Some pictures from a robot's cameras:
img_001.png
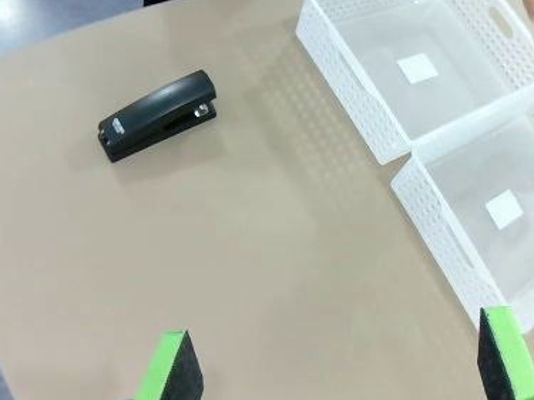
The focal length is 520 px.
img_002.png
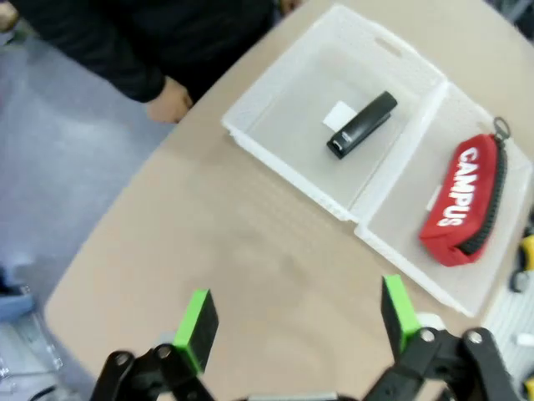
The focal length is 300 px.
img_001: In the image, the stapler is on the left.
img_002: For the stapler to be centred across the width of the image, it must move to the left.
